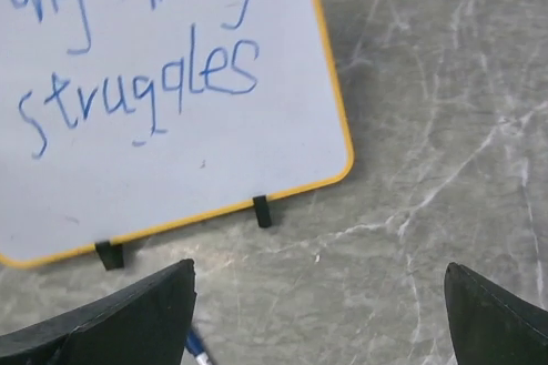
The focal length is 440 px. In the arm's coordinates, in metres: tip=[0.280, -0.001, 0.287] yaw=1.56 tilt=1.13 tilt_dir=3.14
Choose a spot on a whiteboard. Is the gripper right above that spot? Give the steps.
Whiteboard: at (154, 92)
Going straight down, the gripper lands at: (336, 307)
Gap right in the picture ≈ -0.153 m
Gap up in the picture ≈ 0.174 m
Picture right, in the arm's axes = (cos(yaw), sin(yaw)) = (cos(1.56), sin(1.56)) = (0.011, 1.000)
Picture up, in the arm's axes = (-sin(yaw), cos(yaw)) = (-1.000, 0.011)
Move = gap right × picture right + gap up × picture up = -0.153 × (0.011, 1.000) + 0.174 × (-1.000, 0.011) = (-0.176, -0.151) m
New position = tip + move = (0.280, -0.001) + (-0.176, -0.151) = (0.104, -0.152) m
Length of the move = √((-0.176)² + (-0.151)²) = 0.232 m
Lined up (within 0.02 m)? 0.232 ≥ 0.02, so no
